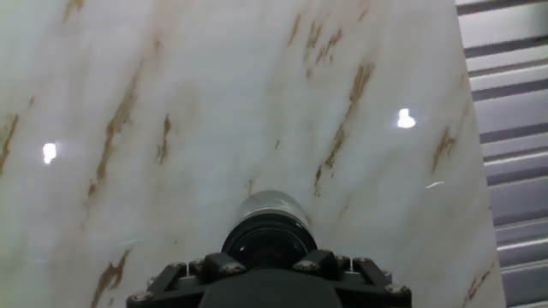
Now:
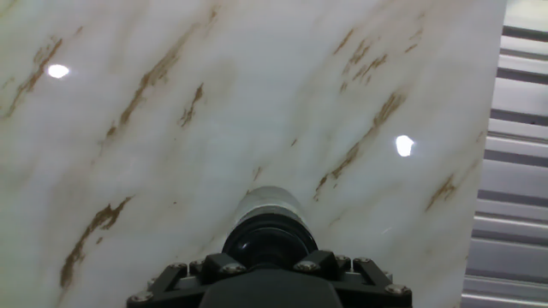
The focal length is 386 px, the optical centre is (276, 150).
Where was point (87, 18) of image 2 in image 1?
[37, 85]
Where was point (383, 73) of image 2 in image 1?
[343, 48]
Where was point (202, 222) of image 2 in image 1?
[209, 253]
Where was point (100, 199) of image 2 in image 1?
[100, 260]
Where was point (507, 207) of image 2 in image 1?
[515, 143]
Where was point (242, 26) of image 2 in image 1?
[190, 46]
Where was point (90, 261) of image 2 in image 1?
out of view
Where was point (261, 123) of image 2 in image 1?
[238, 135]
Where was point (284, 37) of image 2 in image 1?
[234, 43]
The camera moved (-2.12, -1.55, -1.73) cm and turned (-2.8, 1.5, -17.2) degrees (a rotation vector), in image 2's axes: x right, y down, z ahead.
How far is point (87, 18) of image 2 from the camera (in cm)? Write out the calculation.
Match in image 1: (37, 85)
Lens distortion: small
Without the rotation = (37, 85) rotated by (2.8, -1.5, 17.2) degrees = (53, -7)
Disparity in x = 53 - 87 = -34 px
Pixels from centre = 53 - 276 = -223 px
Depth = (focal length * move right - pixels from centre * move ahead) / disparity = (386 * (-2.12) - (-223) * (-1.73)) / (-34) = (-818.32 - 385.79) / (-34) = -1204.11 / (-34) = 35.4 cm
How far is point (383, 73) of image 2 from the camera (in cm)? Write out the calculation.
Match in image 1: (343, 48)
Lens distortion: small
Without the rotation = (343, 48) rotated by (2.8, -1.5, 17.2) degrees = (364, 52)
Disparity in y = 52 - 73 = -21 px
Pixels from centre = 52 - 150 = -98 px
Depth = (focal length * move down - pixels from centre * move ahead) / disparity = (386 * (-1.55) - (-98) * (-1.73)) / (-21) = (-598.3 - 169.54) / (-21) = -767.84 / (-21) = 36.6 cm
